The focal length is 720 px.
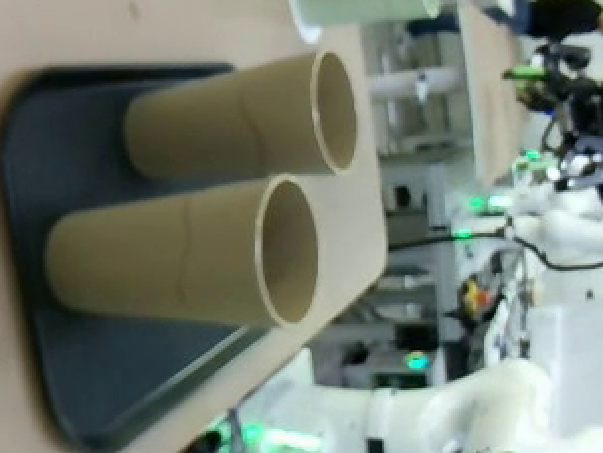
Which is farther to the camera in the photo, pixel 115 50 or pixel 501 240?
pixel 501 240

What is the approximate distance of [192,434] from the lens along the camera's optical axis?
1.917 ft

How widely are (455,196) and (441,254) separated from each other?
0.945 feet

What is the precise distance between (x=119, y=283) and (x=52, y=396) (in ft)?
0.29

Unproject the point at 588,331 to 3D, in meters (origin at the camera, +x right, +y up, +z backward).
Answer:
(0.989, -0.357, -2.338)

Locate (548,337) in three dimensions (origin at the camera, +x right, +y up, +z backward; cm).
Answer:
(86.8, -38.4, -241.3)

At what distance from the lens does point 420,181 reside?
246.9 cm

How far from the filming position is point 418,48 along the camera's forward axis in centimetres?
384.5

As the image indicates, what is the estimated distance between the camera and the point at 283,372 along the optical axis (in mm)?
1063

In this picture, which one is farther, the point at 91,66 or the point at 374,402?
the point at 374,402

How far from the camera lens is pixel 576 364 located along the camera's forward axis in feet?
7.57

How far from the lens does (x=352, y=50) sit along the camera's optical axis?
1.02 metres

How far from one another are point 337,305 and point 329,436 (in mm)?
196

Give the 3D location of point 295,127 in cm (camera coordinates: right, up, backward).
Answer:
(-0.3, 6.2, -44.8)

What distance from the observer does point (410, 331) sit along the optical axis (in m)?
2.79

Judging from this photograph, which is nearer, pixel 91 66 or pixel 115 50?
pixel 91 66

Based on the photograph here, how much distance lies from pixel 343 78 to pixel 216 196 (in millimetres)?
163

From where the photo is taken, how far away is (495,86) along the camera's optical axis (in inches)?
97.39

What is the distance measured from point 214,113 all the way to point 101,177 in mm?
94

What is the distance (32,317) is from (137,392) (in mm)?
129

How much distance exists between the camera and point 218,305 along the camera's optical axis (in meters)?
0.38

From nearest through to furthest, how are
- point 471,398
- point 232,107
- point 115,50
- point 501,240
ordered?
point 232,107, point 115,50, point 471,398, point 501,240

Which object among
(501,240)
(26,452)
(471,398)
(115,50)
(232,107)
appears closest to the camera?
(26,452)
